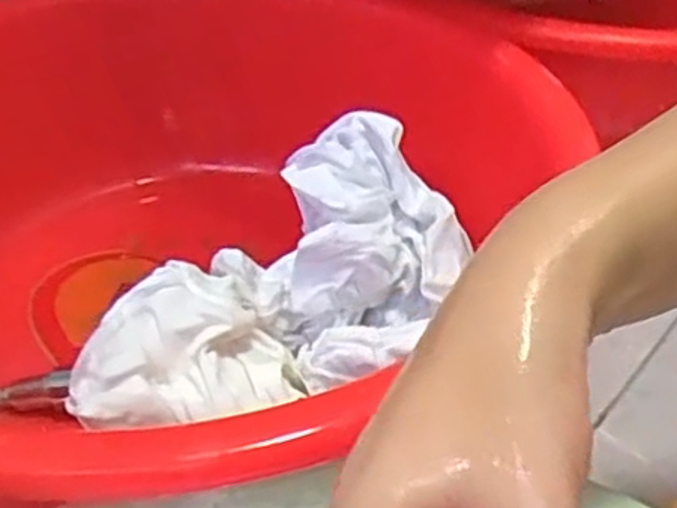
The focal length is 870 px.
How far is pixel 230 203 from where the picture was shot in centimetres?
74.6

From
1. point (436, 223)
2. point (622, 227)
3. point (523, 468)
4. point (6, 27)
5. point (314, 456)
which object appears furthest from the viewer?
point (6, 27)

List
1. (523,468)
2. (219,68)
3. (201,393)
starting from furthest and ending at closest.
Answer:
(219,68), (201,393), (523,468)

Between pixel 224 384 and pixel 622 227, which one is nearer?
pixel 622 227

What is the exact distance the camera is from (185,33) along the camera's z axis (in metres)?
0.705

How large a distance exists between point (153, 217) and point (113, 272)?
8.9cm

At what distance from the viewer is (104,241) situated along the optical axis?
729 millimetres

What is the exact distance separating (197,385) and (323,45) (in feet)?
1.305

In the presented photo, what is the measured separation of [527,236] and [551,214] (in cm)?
1.1

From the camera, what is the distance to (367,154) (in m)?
0.495

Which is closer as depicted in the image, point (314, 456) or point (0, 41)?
point (314, 456)

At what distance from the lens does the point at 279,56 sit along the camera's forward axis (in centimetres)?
73.6

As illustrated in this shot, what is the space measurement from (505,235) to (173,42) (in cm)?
50.8

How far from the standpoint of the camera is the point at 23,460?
329 mm

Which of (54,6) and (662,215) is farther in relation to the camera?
(54,6)

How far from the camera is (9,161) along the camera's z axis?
69.3 cm

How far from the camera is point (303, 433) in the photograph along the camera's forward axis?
345 millimetres

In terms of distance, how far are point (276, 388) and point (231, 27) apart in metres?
0.379

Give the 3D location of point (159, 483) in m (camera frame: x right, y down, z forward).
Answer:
(-0.068, 0.087, 0.329)

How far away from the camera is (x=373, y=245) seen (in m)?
0.471

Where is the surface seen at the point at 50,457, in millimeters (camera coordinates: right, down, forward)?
(-110, 77, 331)

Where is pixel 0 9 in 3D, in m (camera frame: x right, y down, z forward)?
(-0.243, -0.176, 0.625)

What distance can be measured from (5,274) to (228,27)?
0.269 meters
